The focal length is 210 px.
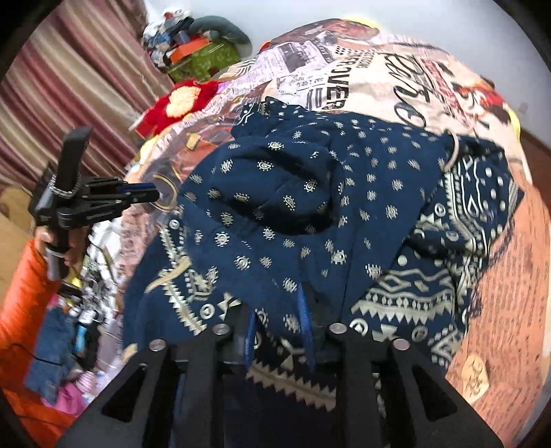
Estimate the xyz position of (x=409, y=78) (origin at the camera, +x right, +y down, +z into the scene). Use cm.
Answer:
(25.3, -29.7, 26.4)

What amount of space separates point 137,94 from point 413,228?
80.31 inches

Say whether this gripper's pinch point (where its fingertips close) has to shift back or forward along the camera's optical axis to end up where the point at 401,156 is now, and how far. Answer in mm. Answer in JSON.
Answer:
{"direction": "forward", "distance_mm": 36}

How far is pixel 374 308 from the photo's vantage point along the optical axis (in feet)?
0.405

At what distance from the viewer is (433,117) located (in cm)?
23.3

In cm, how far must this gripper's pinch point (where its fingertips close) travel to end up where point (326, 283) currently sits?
3.2

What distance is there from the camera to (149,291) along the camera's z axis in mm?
182

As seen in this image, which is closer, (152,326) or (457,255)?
(457,255)

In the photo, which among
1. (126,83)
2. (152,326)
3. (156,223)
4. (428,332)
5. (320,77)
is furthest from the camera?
(126,83)

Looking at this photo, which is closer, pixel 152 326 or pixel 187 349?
pixel 187 349

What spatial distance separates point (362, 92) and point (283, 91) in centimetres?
18.0

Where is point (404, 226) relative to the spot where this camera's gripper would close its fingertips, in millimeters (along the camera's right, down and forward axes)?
(99, -41, 16)

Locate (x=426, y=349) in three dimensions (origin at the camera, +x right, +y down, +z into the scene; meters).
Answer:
(0.092, 0.073, 0.091)

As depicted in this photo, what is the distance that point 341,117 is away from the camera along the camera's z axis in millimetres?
247

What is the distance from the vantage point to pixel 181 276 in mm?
189

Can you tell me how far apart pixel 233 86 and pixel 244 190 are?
56.0 centimetres

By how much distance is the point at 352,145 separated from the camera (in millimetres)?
207

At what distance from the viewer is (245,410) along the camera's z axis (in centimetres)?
9.5

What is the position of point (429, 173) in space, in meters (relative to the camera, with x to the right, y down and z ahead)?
(0.141, -0.055, 0.153)

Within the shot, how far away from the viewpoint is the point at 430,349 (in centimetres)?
9.0

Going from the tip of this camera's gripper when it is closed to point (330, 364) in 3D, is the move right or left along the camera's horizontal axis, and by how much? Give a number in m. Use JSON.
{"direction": "right", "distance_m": 0.017}

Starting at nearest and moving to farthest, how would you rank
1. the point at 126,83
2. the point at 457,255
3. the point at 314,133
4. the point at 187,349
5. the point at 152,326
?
the point at 187,349, the point at 457,255, the point at 152,326, the point at 314,133, the point at 126,83

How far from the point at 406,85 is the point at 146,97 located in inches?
75.35

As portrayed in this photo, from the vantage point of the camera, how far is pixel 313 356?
6.6 centimetres

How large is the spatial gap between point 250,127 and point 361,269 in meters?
0.339

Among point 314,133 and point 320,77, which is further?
point 320,77

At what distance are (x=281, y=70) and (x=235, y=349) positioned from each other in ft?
2.214
